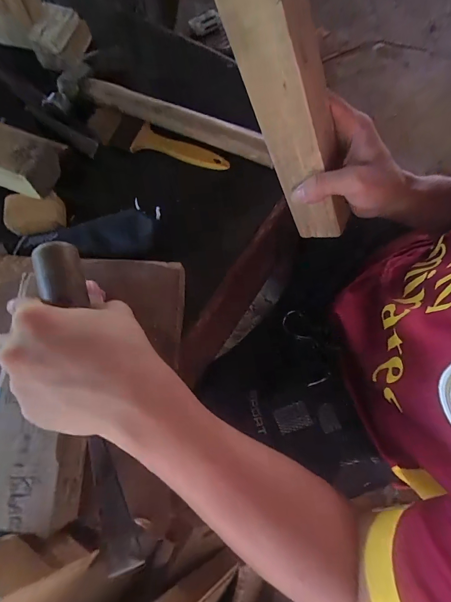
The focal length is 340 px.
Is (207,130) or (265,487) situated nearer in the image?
(265,487)

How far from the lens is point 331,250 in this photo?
377 millimetres

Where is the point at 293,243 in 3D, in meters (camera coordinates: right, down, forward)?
(0.076, -0.064, 0.374)

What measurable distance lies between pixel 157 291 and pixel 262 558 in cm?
22.8

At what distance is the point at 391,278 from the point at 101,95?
0.387 metres

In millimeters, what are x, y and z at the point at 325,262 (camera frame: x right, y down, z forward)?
(114, -44, 383)

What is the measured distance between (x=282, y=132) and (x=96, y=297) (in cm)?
20.6

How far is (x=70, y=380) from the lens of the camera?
196 mm

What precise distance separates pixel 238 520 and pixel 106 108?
42.4 cm

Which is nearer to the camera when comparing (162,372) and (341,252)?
(162,372)

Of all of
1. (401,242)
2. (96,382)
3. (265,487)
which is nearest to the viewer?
(96,382)

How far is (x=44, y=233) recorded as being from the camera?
0.358 m

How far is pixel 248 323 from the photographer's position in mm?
411

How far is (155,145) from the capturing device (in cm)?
39.3

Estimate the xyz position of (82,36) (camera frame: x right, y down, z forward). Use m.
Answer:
(-0.164, -0.304, 0.388)

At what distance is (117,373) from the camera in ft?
0.648

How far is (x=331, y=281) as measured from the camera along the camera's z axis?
387 millimetres

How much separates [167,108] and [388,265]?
305 millimetres

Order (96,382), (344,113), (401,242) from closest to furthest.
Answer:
(96,382)
(344,113)
(401,242)

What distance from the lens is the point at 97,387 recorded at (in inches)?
7.68

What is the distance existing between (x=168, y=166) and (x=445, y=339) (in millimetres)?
330

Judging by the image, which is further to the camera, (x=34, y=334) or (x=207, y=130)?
(x=207, y=130)

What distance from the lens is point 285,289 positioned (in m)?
0.394
